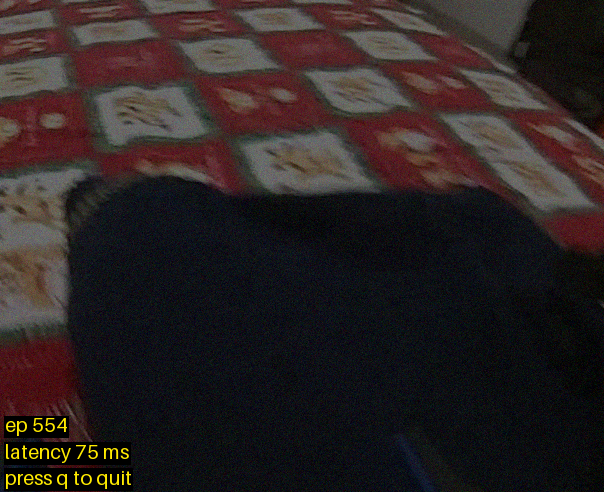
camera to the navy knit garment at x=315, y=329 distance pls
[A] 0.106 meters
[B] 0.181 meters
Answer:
[B]
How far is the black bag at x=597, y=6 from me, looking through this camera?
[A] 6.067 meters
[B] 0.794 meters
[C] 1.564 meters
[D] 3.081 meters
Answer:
[C]
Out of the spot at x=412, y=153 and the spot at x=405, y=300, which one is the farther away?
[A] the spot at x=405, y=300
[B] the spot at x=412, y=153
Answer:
[B]
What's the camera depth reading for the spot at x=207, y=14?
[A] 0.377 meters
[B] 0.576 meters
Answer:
[B]
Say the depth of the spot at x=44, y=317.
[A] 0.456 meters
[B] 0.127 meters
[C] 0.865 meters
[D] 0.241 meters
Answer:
[D]
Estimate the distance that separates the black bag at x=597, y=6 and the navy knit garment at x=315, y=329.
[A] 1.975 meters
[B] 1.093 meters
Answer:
[A]
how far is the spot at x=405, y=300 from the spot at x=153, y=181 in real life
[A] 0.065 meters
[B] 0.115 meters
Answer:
[B]
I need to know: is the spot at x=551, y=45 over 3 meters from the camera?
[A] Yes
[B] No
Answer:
[B]
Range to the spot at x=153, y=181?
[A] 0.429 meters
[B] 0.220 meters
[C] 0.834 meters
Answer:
[B]
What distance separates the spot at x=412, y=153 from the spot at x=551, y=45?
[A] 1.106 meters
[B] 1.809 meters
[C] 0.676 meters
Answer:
[B]
